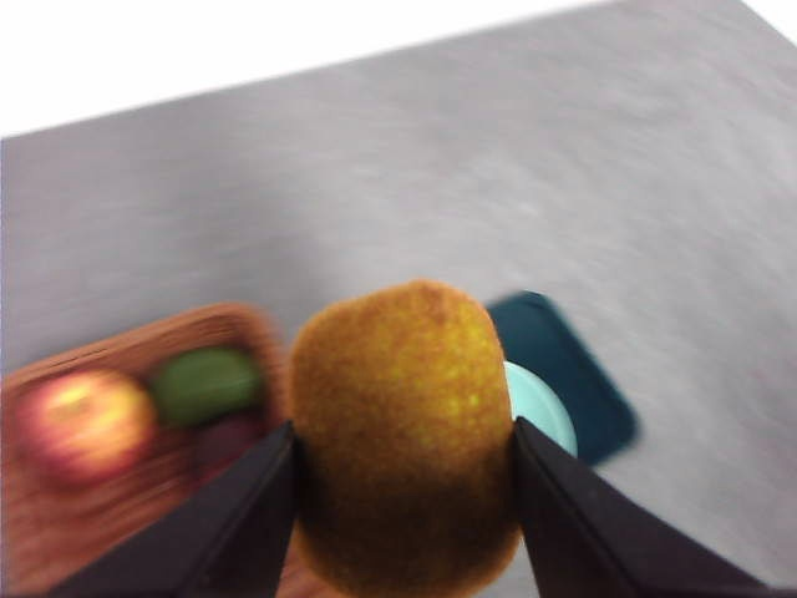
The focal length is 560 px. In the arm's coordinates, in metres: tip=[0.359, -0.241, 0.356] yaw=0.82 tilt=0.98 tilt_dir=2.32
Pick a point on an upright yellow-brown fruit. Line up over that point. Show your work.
Upright yellow-brown fruit: pixel (405, 437)
Going straight down, the gripper lands at: (412, 435)
Offset right in the picture: about -0.004 m
Offset up in the picture: about -0.008 m
Picture right, in the arm's axes = (cos(yaw), sin(yaw)) = (cos(0.82), sin(0.82)) = (0.682, 0.731)
Picture up, in the arm's axes = (-sin(yaw), cos(yaw)) = (-0.731, 0.682)
Move = offset right * picture right + offset up * picture up = -0.004 * (0.682, 0.731) + (-0.008) * (-0.731, 0.682) = (0.003, -0.008) m
Goal = tip + move = (0.359, -0.241) + (0.003, -0.008) = (0.362, -0.249) m
Distance to move = sqrt(0.003^2 + (-0.008)^2) = 0.009 m
Lined up before the move (within 0.02 m)? 0.009 < 0.02, so yes
